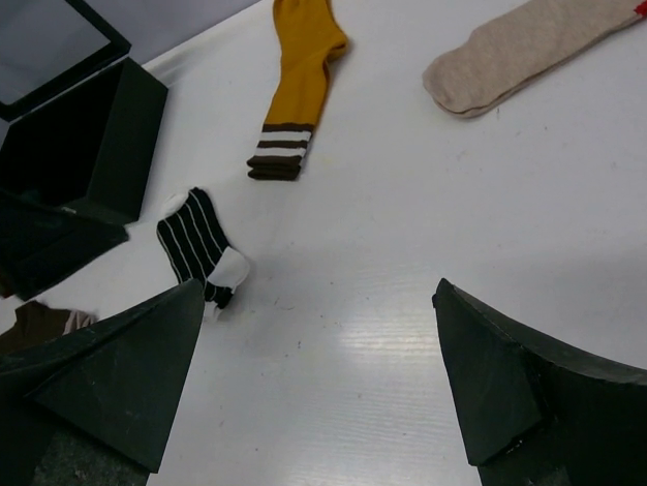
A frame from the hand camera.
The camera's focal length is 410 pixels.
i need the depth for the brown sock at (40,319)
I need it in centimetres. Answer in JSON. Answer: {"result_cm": 60.3}
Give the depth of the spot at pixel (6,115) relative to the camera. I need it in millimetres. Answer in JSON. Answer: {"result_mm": 759}
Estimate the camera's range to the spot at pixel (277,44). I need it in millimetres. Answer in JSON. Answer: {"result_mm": 547}
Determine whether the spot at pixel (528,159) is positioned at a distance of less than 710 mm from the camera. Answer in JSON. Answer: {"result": true}
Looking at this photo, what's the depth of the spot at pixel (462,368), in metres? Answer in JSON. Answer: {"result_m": 0.117}
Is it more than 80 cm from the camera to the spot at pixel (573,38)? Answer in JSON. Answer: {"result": false}
